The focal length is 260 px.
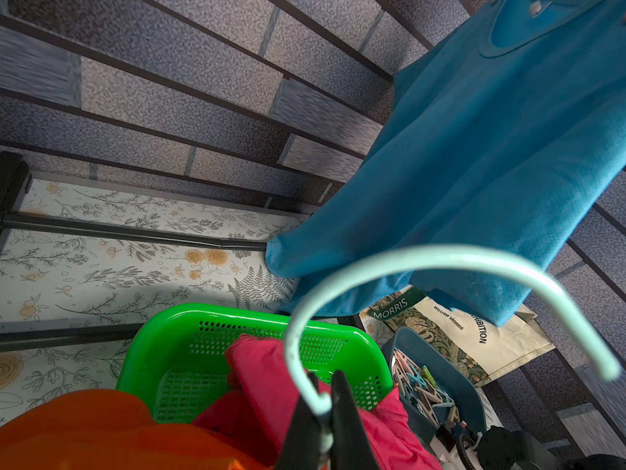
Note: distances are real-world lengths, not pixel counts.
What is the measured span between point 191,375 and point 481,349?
0.59m

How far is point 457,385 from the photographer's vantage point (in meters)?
0.61

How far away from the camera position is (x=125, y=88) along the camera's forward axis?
0.43 meters

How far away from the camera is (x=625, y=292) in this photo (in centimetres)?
54.6

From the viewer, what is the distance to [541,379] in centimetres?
65.0

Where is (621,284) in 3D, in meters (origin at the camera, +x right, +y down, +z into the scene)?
(0.672, 0.100, 0.551)

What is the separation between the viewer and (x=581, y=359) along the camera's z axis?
59.4 cm

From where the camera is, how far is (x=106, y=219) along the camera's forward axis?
46.0cm

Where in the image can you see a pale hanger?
(429, 261)

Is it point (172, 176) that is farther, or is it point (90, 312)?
point (172, 176)

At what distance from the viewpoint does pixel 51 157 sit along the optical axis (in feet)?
1.52

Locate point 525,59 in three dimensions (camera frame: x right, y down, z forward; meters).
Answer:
(0.191, -0.147, 0.230)

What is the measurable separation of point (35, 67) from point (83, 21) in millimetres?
95

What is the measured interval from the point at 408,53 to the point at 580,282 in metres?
0.64

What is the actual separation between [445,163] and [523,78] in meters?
0.10

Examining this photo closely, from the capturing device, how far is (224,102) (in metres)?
0.49

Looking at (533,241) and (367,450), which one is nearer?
(367,450)

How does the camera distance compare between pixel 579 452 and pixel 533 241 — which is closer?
pixel 533 241
